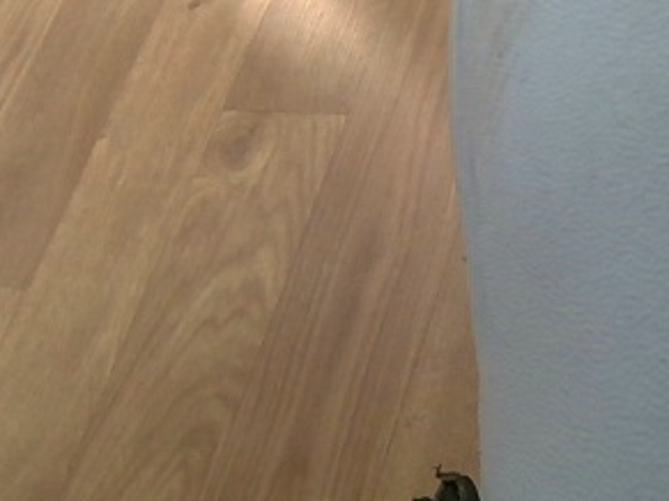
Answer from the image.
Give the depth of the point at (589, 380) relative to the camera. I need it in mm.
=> The depth is 69 millimetres.
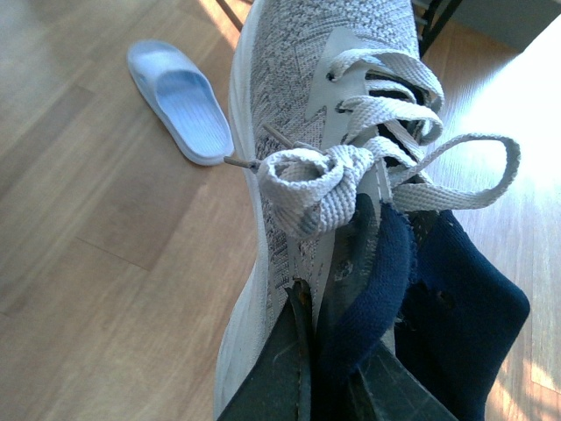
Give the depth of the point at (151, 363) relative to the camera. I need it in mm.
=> The depth is 417 millimetres.
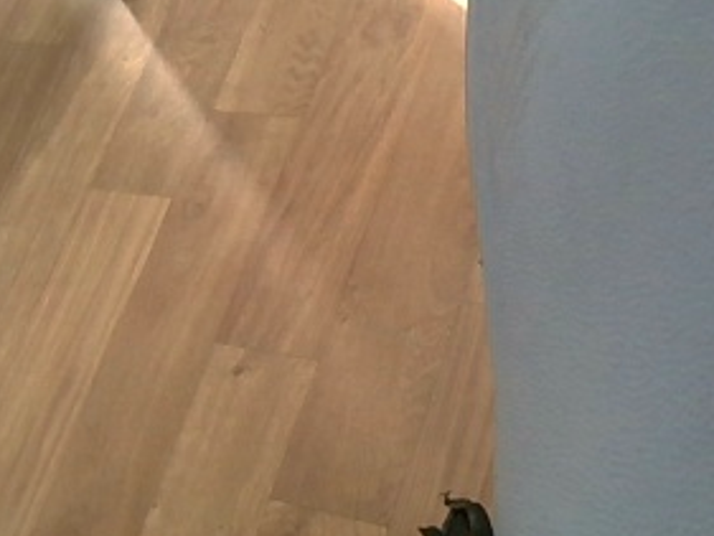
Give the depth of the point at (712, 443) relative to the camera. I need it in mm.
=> The depth is 66 millimetres.
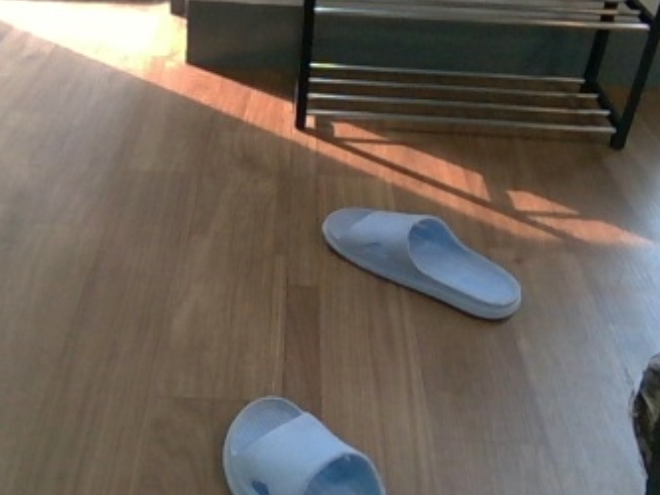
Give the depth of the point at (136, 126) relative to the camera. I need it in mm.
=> The depth is 1201 millimetres.
